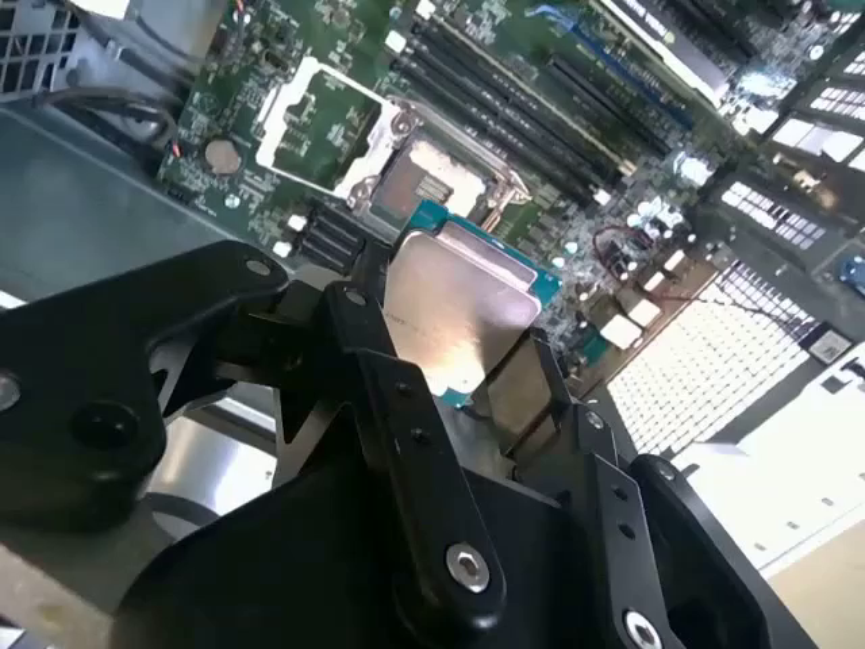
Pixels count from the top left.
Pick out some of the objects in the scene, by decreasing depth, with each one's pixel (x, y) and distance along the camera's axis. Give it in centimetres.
- green motherboard: [548, 127]; 30.6 cm
- black RAM slot: [426, 83]; 29.3 cm
- black RAM slot: [558, 66]; 29.1 cm
- black RAM slot: [439, 41]; 28.3 cm
- black RAM slot: [707, 20]; 28.1 cm

